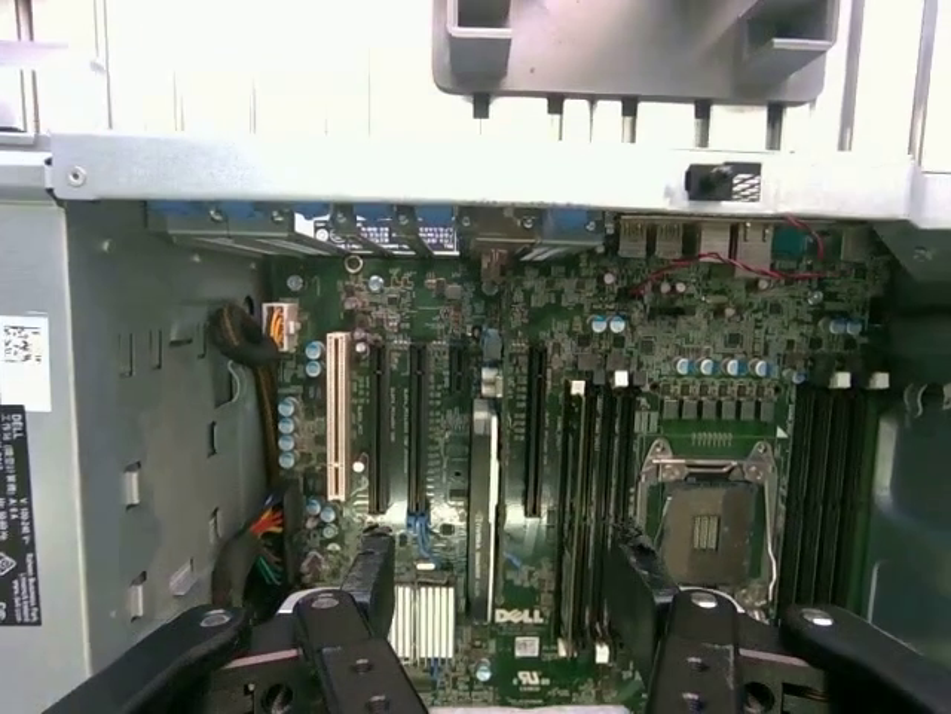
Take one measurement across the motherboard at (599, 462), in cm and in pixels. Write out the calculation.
Physical size ~ 27.1 cm
Opposite edges: (282, 454), (790, 468)
Size in pixels = sqrt((790 - 282)**2 + (468 - 454)**2) = 508 px
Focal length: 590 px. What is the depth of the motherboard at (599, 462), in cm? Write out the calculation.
Depth = focal length * physical size / size in pixels = 590 * 27.1 / 508 = 31.5 cm
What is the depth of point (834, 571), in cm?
32.0
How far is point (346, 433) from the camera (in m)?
0.302
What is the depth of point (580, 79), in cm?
30.7
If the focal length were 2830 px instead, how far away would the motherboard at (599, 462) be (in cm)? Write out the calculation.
Depth = focal length * physical size / size in pixels = 2830 * 27.1 / 508 = 151.0 cm
